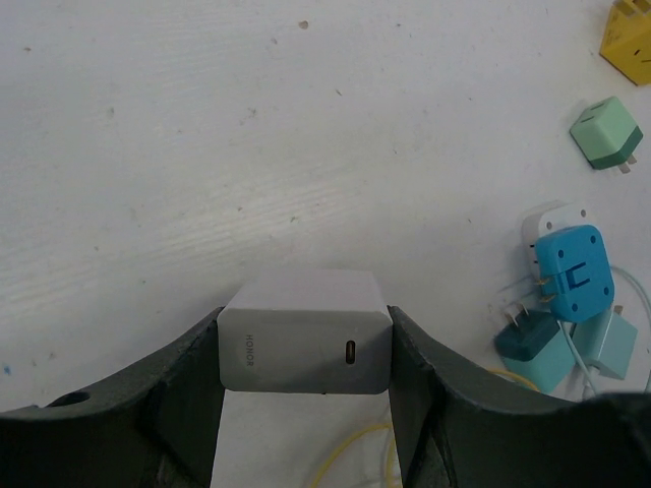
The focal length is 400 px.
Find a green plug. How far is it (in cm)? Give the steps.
Location: (606, 132)
Edge pixels: (589, 107), (627, 164)
Span in the image = sqrt((627 - 589)^2 + (164 - 107)^2) = 69 px
True span ≈ 5.7 cm
Distance from the camera = focal length * true span / span in the image = 400 * 5.7 / 69 = 33.0 cm
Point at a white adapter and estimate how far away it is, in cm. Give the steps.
Location: (303, 330)
Edge pixels: (217, 329), (391, 332)
Span in the image = sqrt((391 - 217)^2 + (332 - 329)^2) = 174 px
True span ≈ 5.3 cm
Distance from the camera = focal length * true span / span in the image = 400 * 5.3 / 174 = 12.2 cm
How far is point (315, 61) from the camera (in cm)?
25.1
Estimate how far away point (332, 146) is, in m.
0.25
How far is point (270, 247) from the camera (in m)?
0.23
